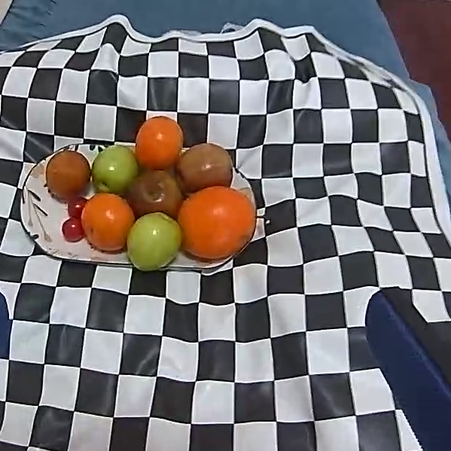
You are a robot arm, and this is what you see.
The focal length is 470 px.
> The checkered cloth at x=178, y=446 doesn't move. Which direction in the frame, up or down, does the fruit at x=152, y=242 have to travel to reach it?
Down
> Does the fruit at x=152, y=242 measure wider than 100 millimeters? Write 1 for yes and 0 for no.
0
